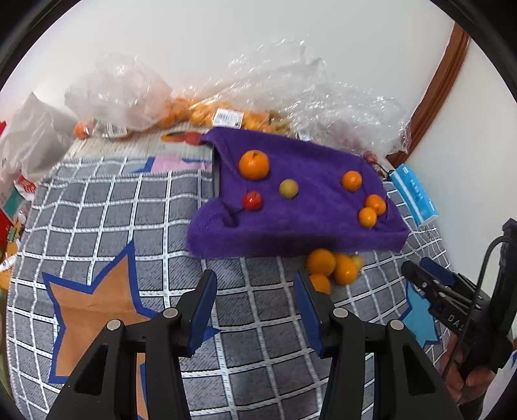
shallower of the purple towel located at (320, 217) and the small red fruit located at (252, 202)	the small red fruit
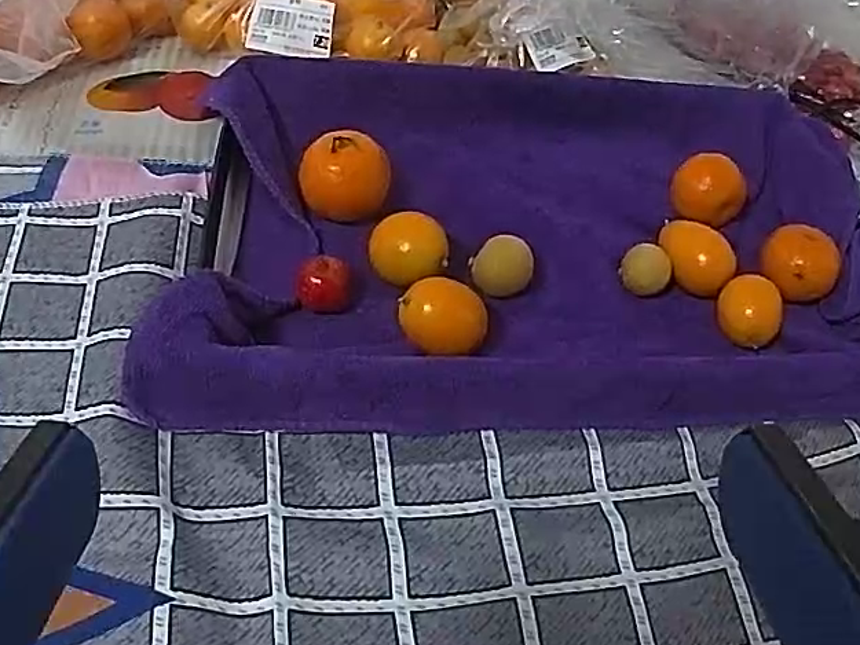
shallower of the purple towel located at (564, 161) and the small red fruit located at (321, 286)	the small red fruit
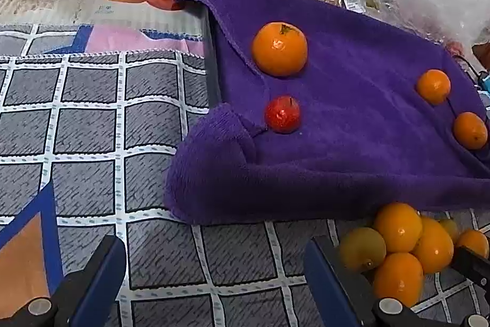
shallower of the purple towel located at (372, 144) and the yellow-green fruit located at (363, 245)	the yellow-green fruit
